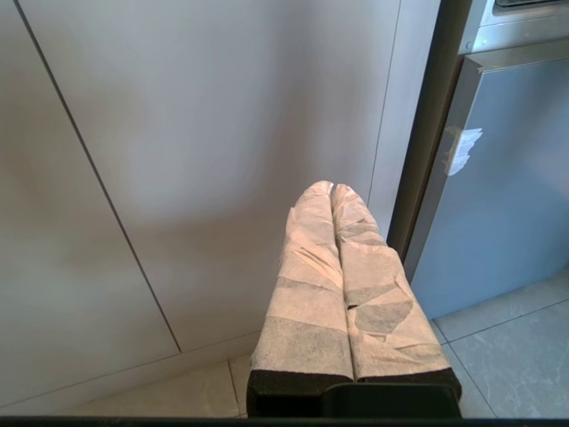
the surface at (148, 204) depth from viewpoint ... 60 centimeters.
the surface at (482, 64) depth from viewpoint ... 56 centimeters.
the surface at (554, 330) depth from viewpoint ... 108 centimeters.
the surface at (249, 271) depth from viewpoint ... 80 centimeters.
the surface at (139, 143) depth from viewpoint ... 53 centimeters.
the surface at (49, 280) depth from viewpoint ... 63 centimeters.
